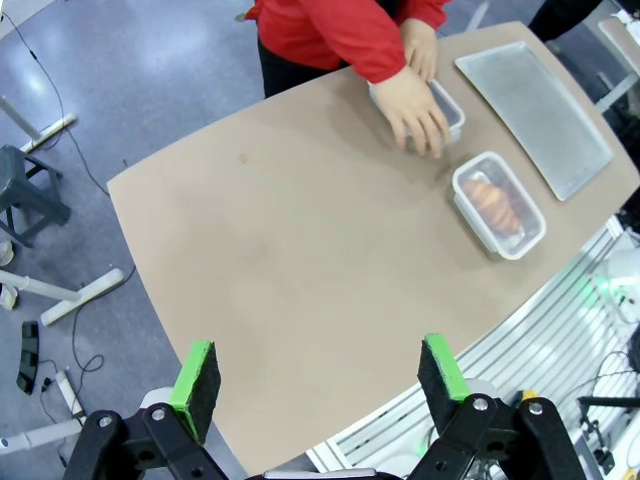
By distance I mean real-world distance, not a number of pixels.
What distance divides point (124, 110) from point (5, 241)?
95.0 cm

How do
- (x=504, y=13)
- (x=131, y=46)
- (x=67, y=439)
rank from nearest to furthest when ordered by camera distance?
(x=67, y=439) < (x=131, y=46) < (x=504, y=13)

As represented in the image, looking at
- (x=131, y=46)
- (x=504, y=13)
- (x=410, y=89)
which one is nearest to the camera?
(x=410, y=89)

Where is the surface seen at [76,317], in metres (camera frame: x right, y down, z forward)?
(-1.097, 0.343, 1.364)

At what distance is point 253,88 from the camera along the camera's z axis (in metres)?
1.726

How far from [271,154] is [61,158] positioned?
156.2cm

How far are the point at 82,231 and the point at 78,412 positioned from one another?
0.831 m

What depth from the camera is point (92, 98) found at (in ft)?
5.392

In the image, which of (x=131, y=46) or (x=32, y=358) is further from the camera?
(x=131, y=46)

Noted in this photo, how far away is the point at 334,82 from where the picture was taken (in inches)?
28.16

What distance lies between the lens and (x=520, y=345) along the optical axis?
2.387 feet

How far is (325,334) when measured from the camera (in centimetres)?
57.5

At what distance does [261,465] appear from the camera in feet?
1.665

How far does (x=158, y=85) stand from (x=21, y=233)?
1.059 m

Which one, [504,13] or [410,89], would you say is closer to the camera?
[410,89]

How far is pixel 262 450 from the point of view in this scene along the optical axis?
20.28 inches

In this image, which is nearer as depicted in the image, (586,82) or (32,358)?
(32,358)

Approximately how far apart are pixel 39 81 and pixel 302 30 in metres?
2.085

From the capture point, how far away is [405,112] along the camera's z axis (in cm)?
56.5

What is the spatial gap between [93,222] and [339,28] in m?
1.473

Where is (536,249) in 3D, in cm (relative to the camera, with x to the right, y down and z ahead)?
(43.5, 1.8, 64.6)

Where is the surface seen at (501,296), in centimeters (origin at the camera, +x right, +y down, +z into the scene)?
(33.5, 10.4, 61.3)

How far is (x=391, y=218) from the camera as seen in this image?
2.096 feet
